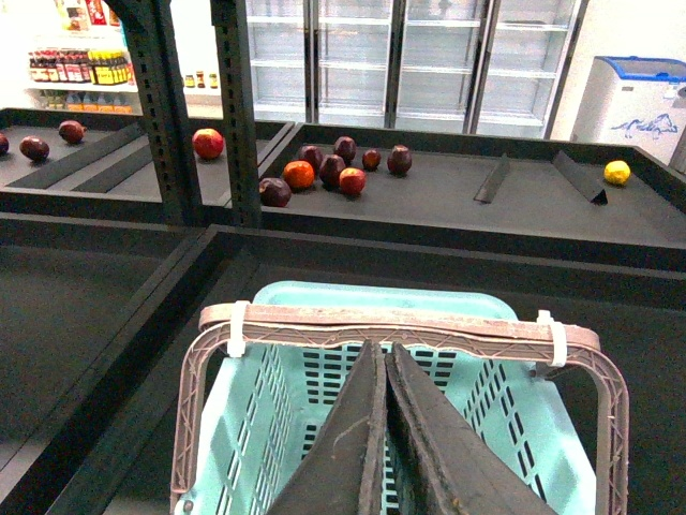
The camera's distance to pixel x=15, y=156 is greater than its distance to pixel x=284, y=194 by 33.9 cm.
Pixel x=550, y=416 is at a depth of 34.4 cm.
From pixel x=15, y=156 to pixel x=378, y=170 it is 122.9 cm.
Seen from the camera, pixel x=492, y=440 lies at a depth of 44.0 cm.
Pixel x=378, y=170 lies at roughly 140.1 cm from the camera.
